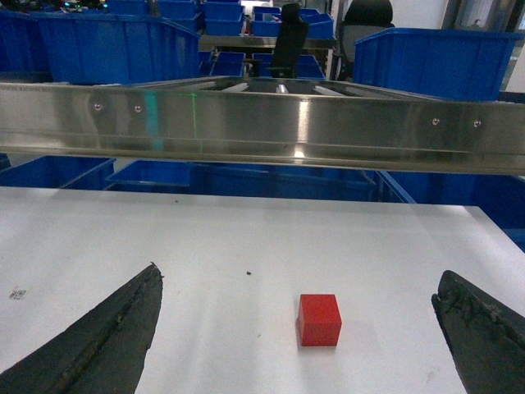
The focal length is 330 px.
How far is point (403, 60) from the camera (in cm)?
88.3
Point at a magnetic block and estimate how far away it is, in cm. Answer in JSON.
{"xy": [319, 318], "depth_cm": 30.3}
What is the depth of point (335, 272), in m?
0.41
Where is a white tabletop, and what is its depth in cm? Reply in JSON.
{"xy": [206, 247], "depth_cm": 44.1}
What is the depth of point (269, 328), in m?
0.33
